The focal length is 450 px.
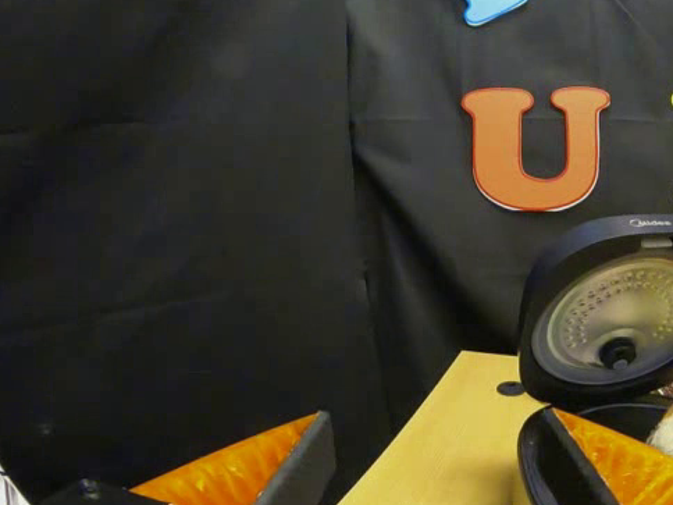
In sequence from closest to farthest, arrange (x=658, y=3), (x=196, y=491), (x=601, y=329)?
(x=196, y=491), (x=601, y=329), (x=658, y=3)

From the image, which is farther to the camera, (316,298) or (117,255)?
(316,298)

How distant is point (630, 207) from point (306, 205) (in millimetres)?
667

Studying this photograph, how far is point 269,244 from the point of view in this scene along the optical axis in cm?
86.3

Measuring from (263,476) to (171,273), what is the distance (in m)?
0.685

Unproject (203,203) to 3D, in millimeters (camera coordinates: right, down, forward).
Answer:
(-240, -93, 764)

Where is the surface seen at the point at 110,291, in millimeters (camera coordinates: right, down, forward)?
(-380, 75, 666)

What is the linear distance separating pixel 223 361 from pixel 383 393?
18.57 inches

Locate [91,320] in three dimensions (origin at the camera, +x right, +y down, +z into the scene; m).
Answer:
(-0.413, 0.128, 0.645)

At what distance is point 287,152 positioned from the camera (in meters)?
0.866

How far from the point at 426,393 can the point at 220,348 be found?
0.535 meters

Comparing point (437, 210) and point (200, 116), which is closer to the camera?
point (200, 116)

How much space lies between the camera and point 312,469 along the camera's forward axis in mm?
126

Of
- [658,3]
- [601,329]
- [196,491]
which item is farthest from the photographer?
[658,3]

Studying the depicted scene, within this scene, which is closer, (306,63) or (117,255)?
(117,255)

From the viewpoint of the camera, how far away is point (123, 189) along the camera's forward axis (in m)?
0.664

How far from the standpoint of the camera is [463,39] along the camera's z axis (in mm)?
847

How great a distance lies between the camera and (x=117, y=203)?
66.1 cm

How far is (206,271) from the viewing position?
78.1cm

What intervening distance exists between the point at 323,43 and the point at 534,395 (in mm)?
868

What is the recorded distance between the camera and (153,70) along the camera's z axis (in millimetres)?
656

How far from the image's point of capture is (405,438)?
0.608m

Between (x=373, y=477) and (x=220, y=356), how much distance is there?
1.314ft
